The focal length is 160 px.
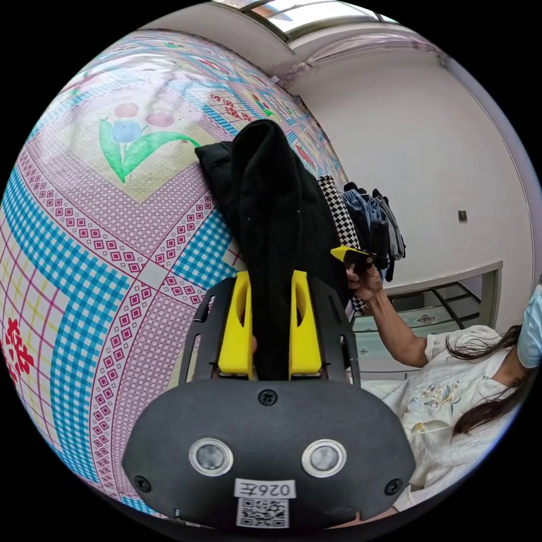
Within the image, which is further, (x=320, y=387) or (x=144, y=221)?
(x=144, y=221)

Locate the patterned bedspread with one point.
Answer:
(96, 225)

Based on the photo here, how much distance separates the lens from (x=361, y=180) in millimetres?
1128

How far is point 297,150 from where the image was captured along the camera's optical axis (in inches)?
18.65

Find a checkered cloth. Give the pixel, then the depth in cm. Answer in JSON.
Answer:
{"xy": [338, 211], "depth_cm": 49.6}

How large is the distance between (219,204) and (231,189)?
33 millimetres

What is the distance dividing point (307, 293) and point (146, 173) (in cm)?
18.7

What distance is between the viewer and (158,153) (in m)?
0.116

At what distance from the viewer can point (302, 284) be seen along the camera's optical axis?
107 mm

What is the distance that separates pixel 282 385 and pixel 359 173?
1.603m

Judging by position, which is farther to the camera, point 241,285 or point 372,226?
point 372,226

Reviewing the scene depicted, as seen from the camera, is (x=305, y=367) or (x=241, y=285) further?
(x=241, y=285)

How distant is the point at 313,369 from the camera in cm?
6.2

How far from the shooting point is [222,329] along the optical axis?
78 mm

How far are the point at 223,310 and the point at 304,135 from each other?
976 millimetres

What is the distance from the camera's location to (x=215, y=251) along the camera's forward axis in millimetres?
159

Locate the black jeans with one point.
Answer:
(271, 225)

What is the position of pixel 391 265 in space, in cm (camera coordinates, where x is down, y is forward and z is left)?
(-5.5, 69.5, -61.4)

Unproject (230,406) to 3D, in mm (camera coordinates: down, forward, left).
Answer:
(45, 42, 15)

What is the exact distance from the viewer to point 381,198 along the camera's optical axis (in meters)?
0.647
